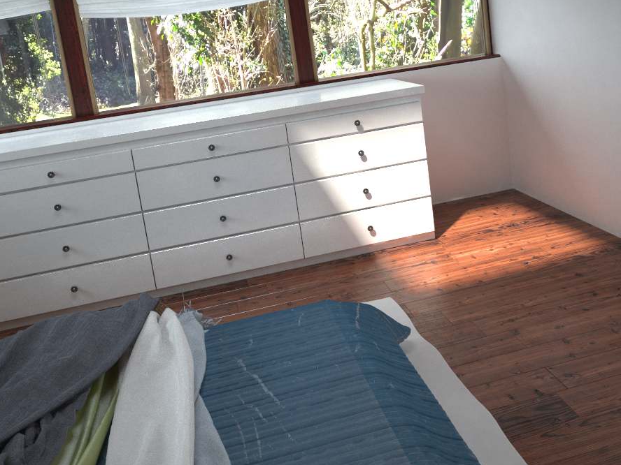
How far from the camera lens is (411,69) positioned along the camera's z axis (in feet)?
12.4

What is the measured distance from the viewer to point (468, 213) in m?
3.83

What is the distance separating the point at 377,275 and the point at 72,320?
5.04 feet

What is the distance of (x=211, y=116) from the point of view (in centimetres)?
312

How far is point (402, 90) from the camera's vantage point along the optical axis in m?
3.18

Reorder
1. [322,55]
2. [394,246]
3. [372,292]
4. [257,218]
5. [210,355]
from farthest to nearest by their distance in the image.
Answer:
[322,55]
[394,246]
[257,218]
[372,292]
[210,355]

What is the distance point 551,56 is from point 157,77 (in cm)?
231

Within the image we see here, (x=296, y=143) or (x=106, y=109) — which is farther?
(x=106, y=109)

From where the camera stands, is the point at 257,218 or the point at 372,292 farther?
the point at 257,218

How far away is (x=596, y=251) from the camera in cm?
308

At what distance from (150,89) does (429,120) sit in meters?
1.77

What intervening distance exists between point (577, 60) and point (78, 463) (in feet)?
9.45

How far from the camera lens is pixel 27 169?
293cm

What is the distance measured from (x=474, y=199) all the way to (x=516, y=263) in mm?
1053

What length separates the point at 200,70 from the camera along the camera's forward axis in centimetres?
362

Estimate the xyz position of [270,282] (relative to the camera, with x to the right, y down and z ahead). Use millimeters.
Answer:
(-208, 250, 3279)

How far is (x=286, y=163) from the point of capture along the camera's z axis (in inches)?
125

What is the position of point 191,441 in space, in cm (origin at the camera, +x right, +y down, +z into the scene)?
(-27, 47, 154)

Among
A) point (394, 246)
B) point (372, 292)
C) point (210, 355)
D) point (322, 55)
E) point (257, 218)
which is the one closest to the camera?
point (210, 355)

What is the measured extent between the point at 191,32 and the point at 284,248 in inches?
55.9

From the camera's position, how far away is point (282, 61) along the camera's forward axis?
146 inches

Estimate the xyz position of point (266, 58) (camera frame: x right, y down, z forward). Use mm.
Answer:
(-279, -1070, 3681)

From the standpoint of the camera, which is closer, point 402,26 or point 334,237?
point 334,237
